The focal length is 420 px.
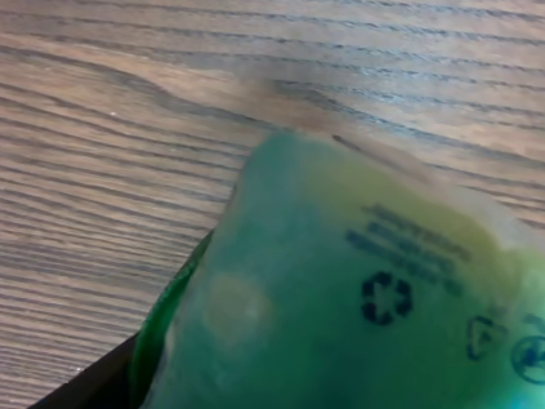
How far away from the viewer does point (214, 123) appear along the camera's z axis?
147 millimetres

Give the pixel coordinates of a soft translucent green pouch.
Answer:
[393,292]

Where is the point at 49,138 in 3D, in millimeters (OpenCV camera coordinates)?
(-77, -23, 154)

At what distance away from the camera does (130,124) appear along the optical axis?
0.493 feet

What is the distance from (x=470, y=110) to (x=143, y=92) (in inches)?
4.44

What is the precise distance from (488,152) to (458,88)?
0.03 metres

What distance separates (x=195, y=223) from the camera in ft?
0.51

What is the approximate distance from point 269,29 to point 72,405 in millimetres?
120

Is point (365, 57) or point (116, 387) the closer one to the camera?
point (116, 387)

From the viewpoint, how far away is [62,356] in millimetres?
167

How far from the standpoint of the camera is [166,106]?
148 millimetres

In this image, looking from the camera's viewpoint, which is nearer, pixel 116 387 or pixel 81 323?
pixel 116 387

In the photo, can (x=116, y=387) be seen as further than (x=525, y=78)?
No

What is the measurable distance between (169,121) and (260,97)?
0.108 feet

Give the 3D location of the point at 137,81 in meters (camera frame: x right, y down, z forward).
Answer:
(-0.046, -0.042, 0.148)

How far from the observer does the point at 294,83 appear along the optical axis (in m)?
0.14

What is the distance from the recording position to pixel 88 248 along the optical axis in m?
0.16

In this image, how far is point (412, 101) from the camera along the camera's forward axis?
0.458ft
